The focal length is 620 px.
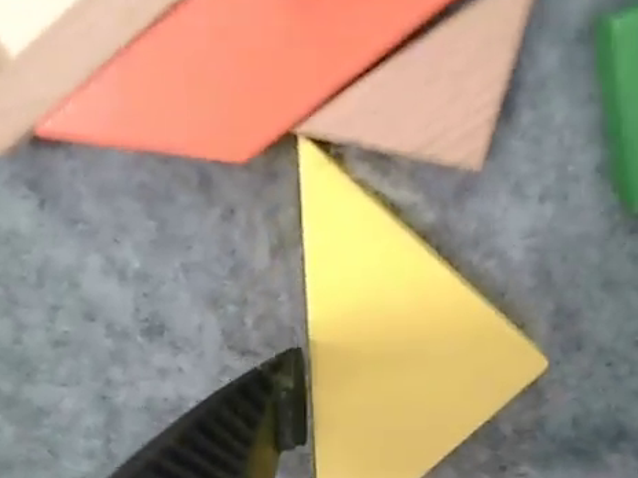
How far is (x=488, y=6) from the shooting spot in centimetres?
10.1

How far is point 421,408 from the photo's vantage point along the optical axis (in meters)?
0.123

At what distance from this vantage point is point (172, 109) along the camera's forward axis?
0.105 metres

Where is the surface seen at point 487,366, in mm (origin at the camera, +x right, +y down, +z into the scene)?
(33, 25, 122)

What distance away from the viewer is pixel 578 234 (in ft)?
0.408

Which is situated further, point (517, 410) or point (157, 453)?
point (517, 410)

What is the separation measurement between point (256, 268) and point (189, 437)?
0.039 meters

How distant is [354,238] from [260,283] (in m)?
0.024

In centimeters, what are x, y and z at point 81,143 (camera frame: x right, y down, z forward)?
(-4.3, -1.7, 11.6)

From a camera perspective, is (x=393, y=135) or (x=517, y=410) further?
(x=517, y=410)

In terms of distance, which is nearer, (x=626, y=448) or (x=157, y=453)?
(x=157, y=453)

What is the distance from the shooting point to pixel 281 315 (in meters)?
0.129

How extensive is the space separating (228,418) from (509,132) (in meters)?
0.072

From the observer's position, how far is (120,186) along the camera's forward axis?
0.390 ft

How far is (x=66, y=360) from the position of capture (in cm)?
13.2

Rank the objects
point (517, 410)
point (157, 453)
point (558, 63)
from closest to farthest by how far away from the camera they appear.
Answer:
point (157, 453) → point (558, 63) → point (517, 410)

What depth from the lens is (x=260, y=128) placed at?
4.17 inches

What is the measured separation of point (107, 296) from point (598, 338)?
0.339 feet

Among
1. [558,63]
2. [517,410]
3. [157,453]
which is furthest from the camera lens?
[517,410]

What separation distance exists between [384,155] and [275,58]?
28 mm

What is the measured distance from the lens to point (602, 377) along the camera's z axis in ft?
0.447

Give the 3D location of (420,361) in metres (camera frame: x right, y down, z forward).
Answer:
(0.020, 0.024, 0.121)
